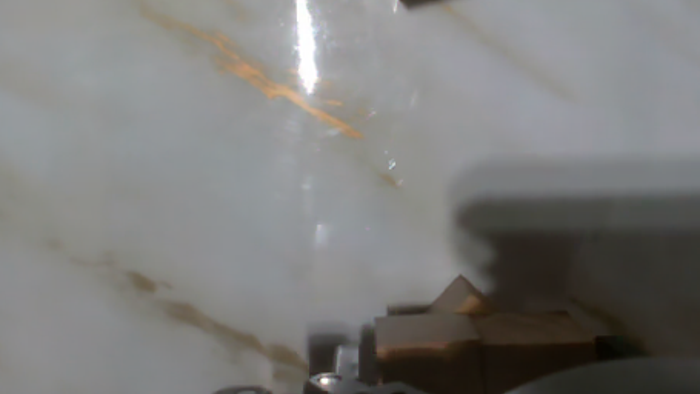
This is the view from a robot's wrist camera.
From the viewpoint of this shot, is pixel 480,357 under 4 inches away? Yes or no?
No.

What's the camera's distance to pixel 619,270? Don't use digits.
Ten inches.

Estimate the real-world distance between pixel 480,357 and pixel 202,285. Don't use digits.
Four inches.

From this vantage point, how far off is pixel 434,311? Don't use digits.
Ten inches.

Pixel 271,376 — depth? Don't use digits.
Ten inches.

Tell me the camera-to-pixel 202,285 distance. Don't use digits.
Ten inches.

